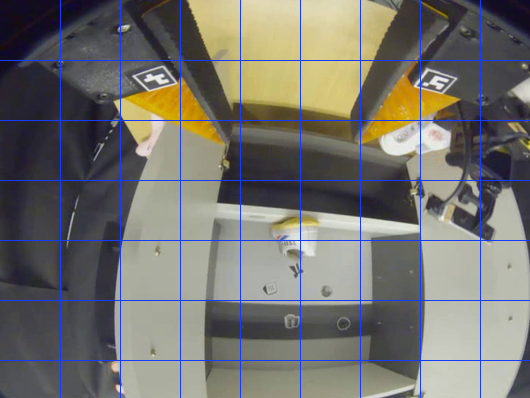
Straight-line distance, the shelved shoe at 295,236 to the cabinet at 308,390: 16.4 in.
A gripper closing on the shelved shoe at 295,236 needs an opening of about 3.3 in.
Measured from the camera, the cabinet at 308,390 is 17.1 in away.
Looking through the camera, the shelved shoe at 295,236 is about 17.4 in away.
